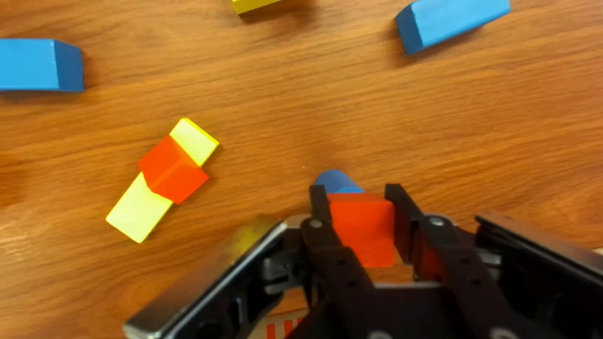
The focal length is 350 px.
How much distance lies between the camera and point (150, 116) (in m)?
0.239

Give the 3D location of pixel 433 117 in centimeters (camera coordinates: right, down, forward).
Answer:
(9.4, -3.8, 24.7)

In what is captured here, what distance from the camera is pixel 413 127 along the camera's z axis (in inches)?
9.75

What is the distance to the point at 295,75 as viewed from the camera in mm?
239

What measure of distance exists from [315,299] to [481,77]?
0.212 metres

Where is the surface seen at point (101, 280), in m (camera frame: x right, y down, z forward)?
(-0.148, 0.082, 0.256)

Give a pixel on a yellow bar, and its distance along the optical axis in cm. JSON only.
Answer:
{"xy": [142, 212], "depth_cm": 23.6}

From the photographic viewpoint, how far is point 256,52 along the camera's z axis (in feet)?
0.771

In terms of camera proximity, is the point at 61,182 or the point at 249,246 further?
the point at 61,182

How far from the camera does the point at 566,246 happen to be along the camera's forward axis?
0.363 ft

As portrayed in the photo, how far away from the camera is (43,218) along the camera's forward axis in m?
0.247

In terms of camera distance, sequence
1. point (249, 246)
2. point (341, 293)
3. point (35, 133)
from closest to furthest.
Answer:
1. point (341, 293)
2. point (249, 246)
3. point (35, 133)

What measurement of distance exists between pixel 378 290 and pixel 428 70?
0.638 ft

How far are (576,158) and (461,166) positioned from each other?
86mm

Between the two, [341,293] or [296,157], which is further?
[296,157]

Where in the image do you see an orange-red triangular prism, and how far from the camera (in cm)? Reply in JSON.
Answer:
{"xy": [172, 170], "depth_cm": 21.4}

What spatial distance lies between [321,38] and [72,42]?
16.5 cm

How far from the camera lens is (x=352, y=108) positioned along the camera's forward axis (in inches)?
9.60

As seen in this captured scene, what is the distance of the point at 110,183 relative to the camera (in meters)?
0.245
